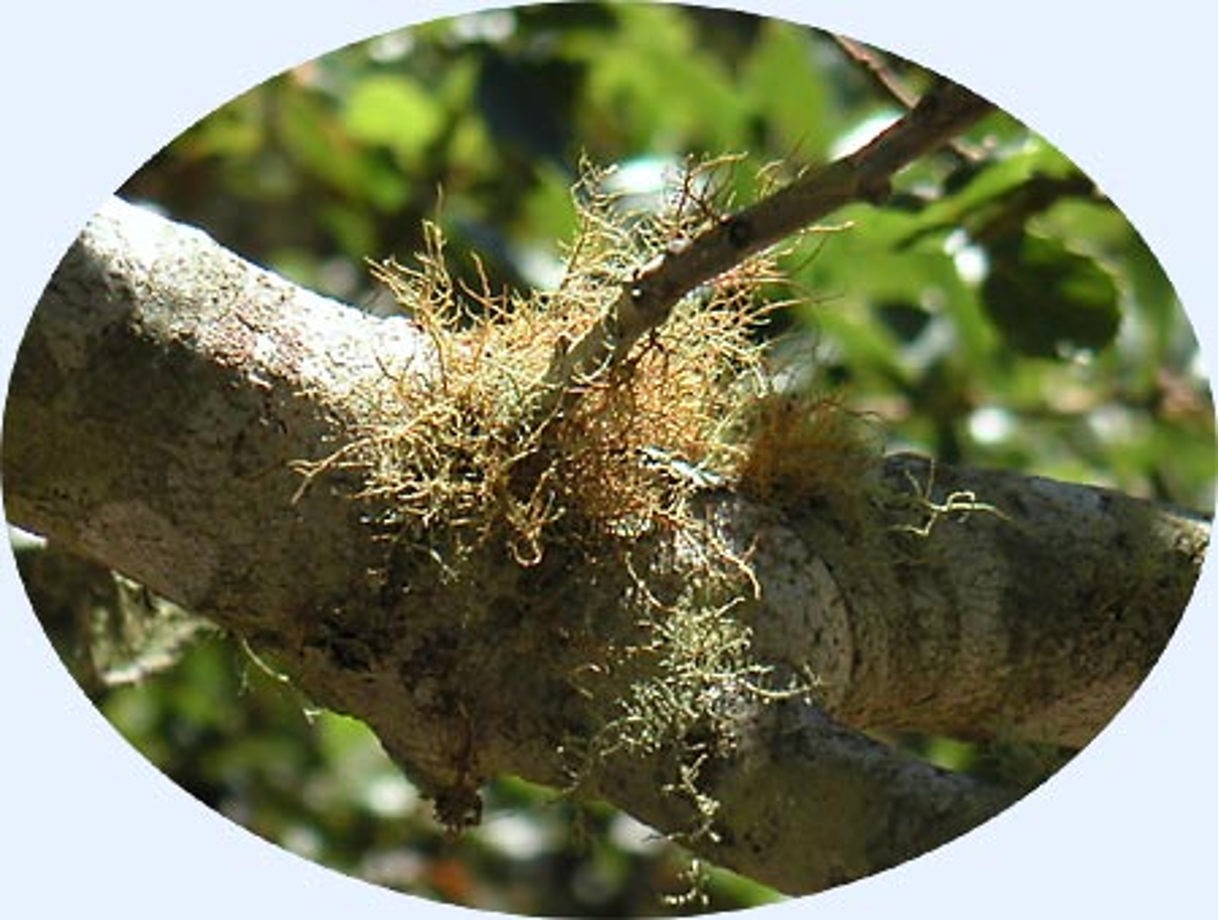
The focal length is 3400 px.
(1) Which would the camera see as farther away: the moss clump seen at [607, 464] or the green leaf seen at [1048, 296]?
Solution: the green leaf
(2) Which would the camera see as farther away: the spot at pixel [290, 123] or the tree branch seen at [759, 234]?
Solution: the spot at pixel [290, 123]
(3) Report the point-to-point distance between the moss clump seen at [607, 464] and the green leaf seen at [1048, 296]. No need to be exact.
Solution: 184 millimetres
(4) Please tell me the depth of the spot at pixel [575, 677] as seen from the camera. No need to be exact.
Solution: 779 millimetres
